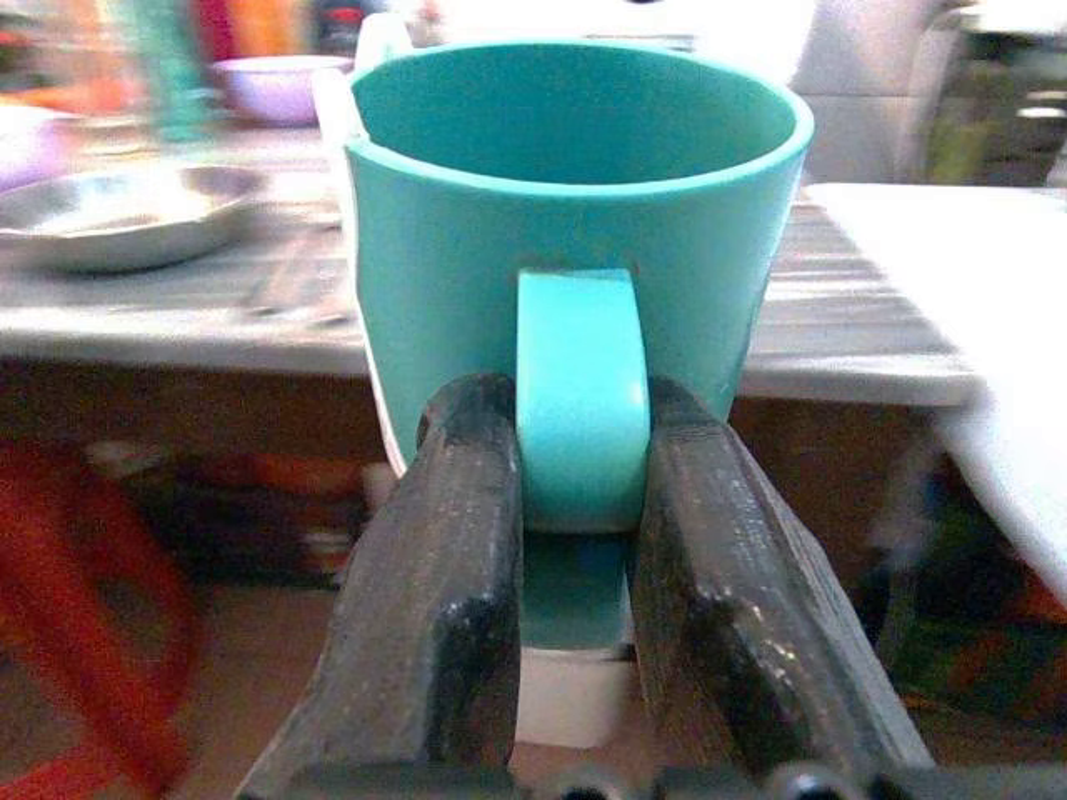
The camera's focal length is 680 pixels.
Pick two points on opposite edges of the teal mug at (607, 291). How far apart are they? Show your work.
Physical size: about 6.3 cm
Edge pixels: (357, 217), (749, 333)
Size in pixels = sqrt((749 - 357)^2 + (333 - 217)^2) = 409 px
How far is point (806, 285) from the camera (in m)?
0.371
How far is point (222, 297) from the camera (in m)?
0.374
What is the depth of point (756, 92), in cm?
12.0
